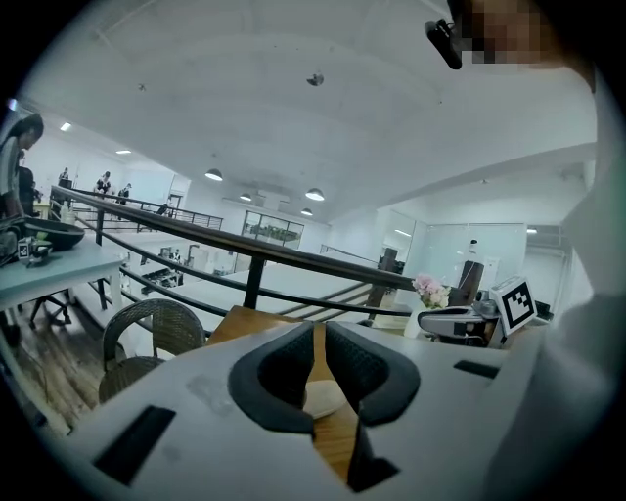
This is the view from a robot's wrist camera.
Calculate the distance from the surface at (276, 250) to the surface at (212, 142). Report lengths in m.
=> ~4.63 m
The surface at (321, 294) is how far from the surface at (319, 315) (m)?
=> ~0.33 m
Distance from camera: which is greater, the surface at (212, 142) or the surface at (312, 282)?
=> The surface at (212, 142)
I need the actual distance from the surface at (312, 282) to the surface at (409, 162), not the on-screen one. Report lengths in m.
=> ~2.39 m
